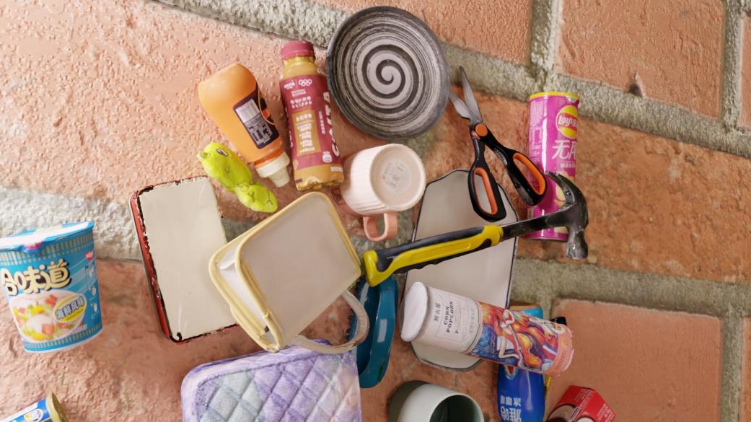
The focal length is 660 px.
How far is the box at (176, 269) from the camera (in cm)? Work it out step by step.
Edge pixels: (168, 181), (205, 335)
True size parallel to the image plane: about 16.8 cm
Size in the image = sqrt((205 - 168)^2 + (335 - 181)^2) = 158 px
Depth = focal length * true size / size in the image = 660 * 16.8 / 158 = 70.2 cm
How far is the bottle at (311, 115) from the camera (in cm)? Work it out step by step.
Edge pixels: (296, 40), (321, 188)
True size parallel to the image plane: about 17.8 cm
Size in the image = sqrt((321 - 296)^2 + (188 - 40)^2) = 150 px
Depth = focal length * true size / size in the image = 660 * 17.8 / 150 = 78.3 cm
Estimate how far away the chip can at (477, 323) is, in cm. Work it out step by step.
Edge pixels: (404, 309), (574, 351)
True size parallel to the image plane: about 21.5 cm
Size in the image = sqrt((574 - 404)^2 + (351 - 309)^2) = 175 px
Depth = focal length * true size / size in the image = 660 * 21.5 / 175 = 81.1 cm
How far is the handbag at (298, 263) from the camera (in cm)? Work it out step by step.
Edge pixels: (265, 218), (345, 352)
True size parallel to the image plane: about 17.0 cm
Size in the image = sqrt((345 - 265)^2 + (352 - 218)^2) = 156 px
Depth = focal length * true size / size in the image = 660 * 17.0 / 156 = 71.9 cm
